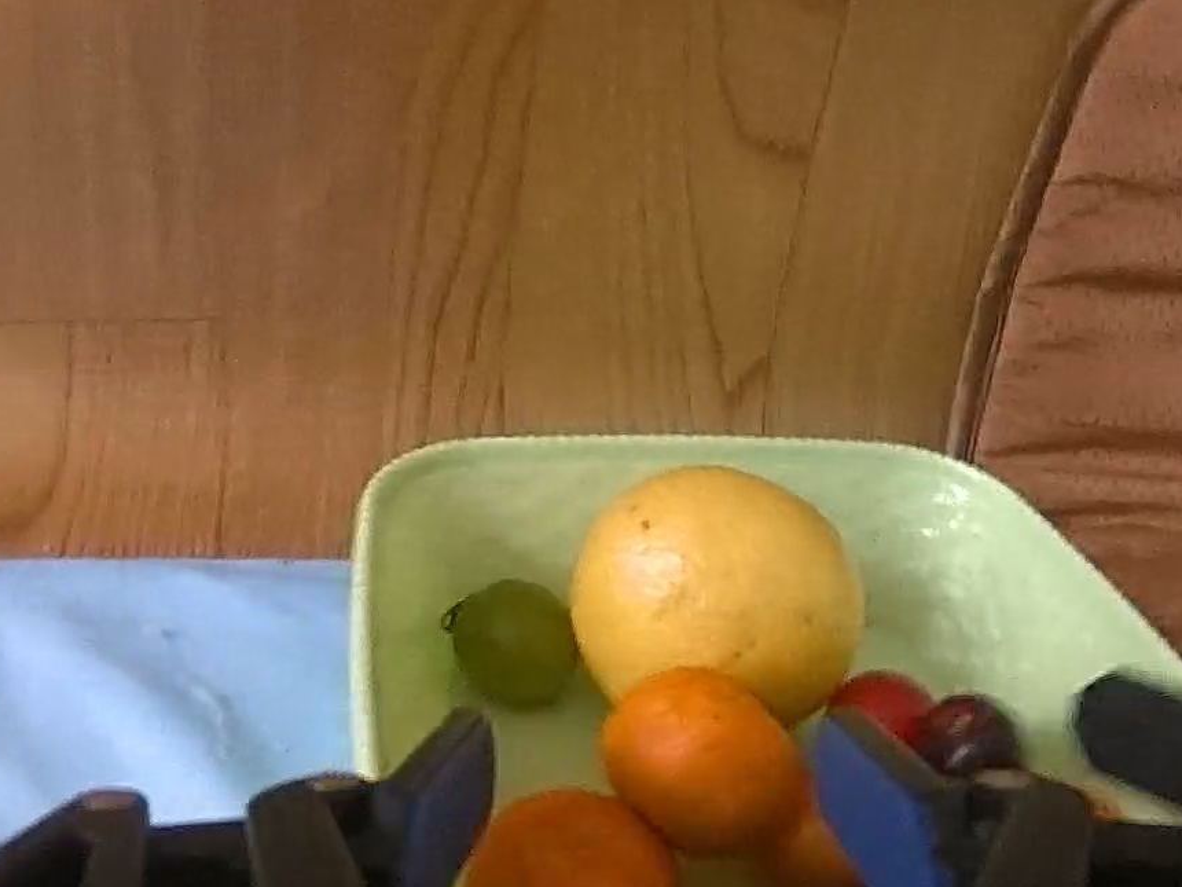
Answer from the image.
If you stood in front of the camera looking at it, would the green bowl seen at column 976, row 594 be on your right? no
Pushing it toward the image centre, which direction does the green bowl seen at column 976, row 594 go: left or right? left
